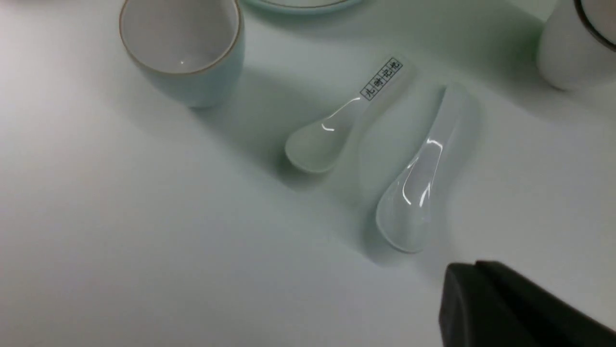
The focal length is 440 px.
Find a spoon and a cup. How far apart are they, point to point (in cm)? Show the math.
Spoon: pixel (315, 143), depth ≈ 31.9 cm
Cup: pixel (183, 35), depth ≈ 32.8 cm
Difference in the image plane ≈ 12.8 cm
Depth difference = 32.8 − 31.9 = 0.9 cm
Straight-line distance = √(difference in the image plane² + depth difference²) = √(12.8² + 0.9²) = 12.8 cm
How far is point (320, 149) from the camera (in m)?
0.318
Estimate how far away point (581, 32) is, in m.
0.278
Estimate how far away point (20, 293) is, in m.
0.289
